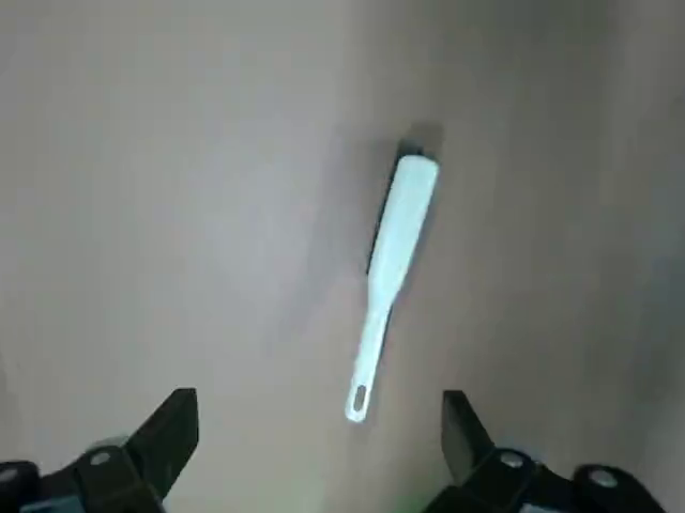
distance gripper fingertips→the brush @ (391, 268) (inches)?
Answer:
11.6
